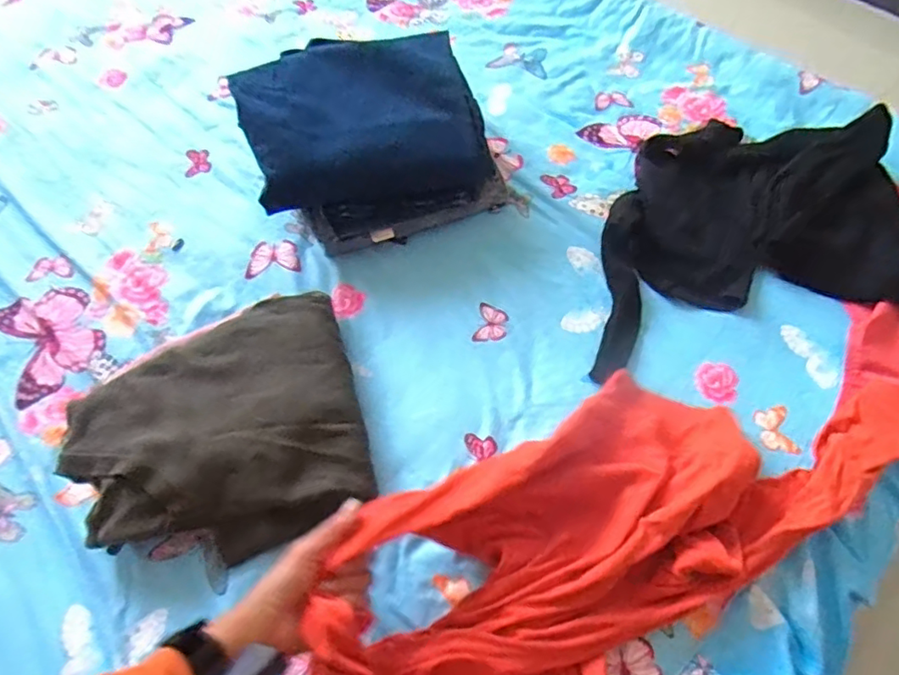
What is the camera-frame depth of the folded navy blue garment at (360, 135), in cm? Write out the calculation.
Edge pixels: (242, 130), (477, 103)
True size across the line of sight ≈ 30.7 cm
Apparent size = sqrt((477 - 242)^2 + (130 - 103)^2) = 237 px
Focal length ≈ 570 px
Distance = focal length * true size / apparent size = 570 * 30.7 / 237 = 73.8 cm
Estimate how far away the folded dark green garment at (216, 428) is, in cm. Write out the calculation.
Edge pixels: (60, 476), (343, 345)
True size across the line of sight ≈ 32.9 cm
Apparent size = sqrt((343 - 60)^2 + (476 - 345)^2) = 312 px
Distance = focal length * true size / apparent size = 570 * 32.9 / 312 = 60.1 cm
